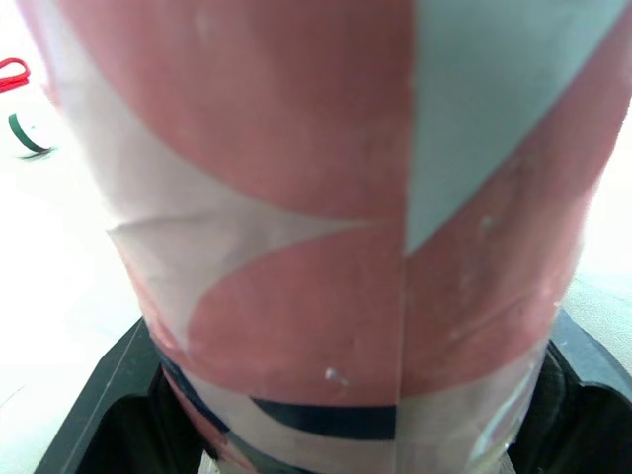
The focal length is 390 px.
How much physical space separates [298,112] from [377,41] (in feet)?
0.035

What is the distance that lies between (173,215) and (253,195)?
13 millimetres

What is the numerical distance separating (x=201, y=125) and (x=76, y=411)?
0.049 m

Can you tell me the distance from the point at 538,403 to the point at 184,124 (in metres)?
0.070

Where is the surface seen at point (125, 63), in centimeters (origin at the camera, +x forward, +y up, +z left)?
(4.4, 2.0, 2.2)

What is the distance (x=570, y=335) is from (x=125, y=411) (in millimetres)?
76

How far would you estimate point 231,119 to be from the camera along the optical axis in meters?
0.044

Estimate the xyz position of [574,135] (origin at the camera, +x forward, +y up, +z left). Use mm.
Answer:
(47, 12, -32)

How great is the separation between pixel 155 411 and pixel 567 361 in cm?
6.7

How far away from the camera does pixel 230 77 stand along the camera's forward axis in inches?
1.64

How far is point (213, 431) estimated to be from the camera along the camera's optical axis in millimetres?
64

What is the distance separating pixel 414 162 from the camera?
44mm

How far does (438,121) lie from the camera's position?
4.2 cm

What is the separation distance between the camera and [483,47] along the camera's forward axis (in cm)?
4.0

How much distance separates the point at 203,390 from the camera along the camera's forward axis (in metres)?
0.061

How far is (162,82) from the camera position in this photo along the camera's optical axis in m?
0.044

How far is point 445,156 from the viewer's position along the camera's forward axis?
0.145 ft

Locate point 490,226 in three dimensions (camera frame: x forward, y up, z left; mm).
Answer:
(48, 1, -22)
